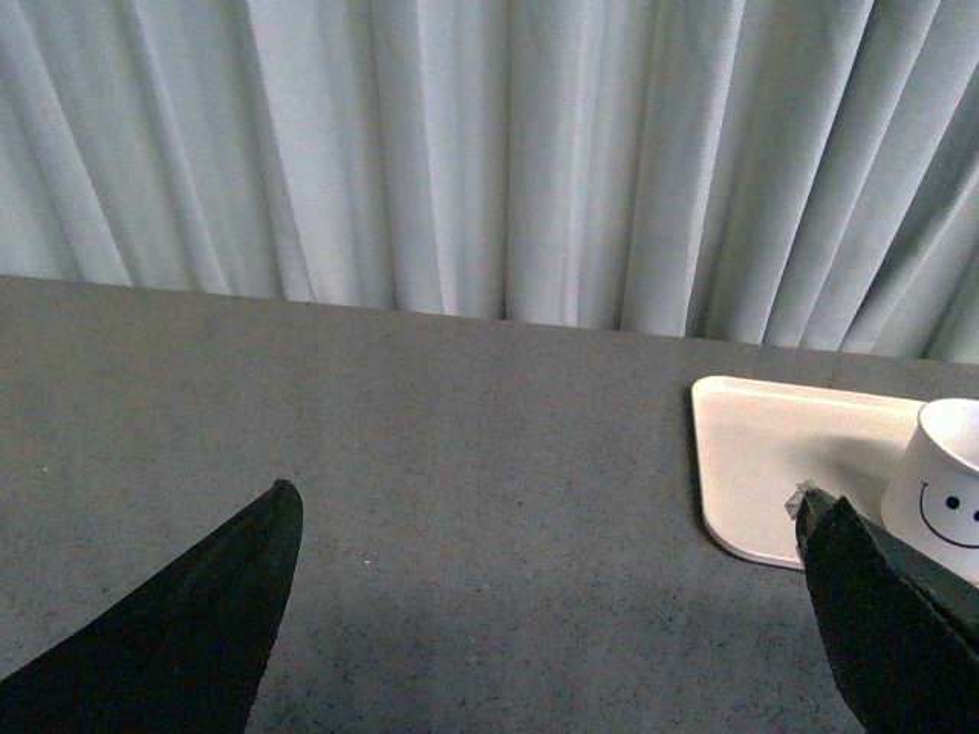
The sideways correction needed to align the end effector with the mug is 27.7 cm right.
Aiming the end effector at the mug requires, in the camera image, a move down.
Only counting the approach direction, the mug is forward of the fingertip plane by 22.0 cm.
